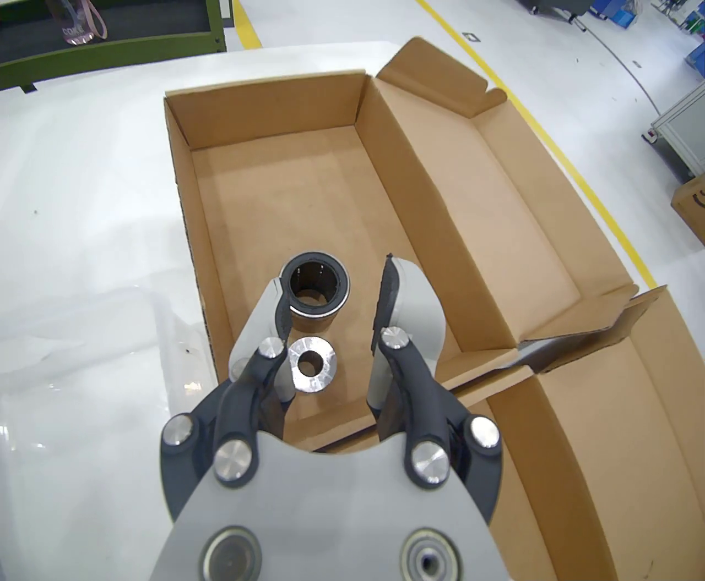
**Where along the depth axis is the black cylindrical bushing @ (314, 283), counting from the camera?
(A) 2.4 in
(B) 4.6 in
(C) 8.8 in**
C

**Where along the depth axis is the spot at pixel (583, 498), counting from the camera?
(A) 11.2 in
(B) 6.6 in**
B

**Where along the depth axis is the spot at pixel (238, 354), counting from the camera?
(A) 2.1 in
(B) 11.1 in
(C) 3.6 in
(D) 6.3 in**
C

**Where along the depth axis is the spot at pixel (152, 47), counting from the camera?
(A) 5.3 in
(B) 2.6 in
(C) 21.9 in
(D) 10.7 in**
C

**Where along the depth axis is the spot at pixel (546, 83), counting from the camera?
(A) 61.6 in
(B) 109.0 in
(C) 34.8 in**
A

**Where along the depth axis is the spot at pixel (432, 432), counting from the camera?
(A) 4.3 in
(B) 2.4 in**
B

